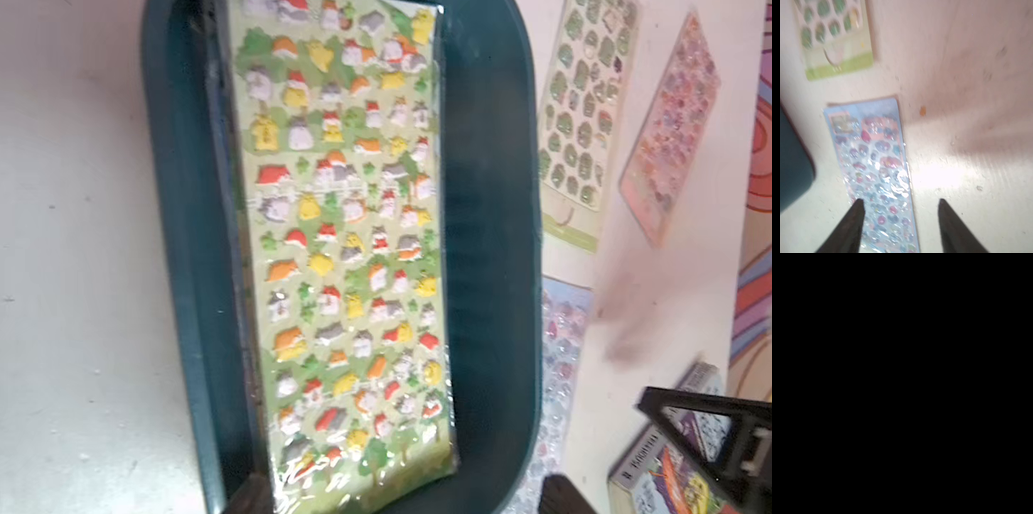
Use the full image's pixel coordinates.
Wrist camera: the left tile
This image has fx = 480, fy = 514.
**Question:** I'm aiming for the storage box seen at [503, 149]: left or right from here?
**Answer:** To grasp the storage box seen at [503, 149], the jaws have to slide right.

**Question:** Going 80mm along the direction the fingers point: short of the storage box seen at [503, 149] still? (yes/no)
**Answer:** yes

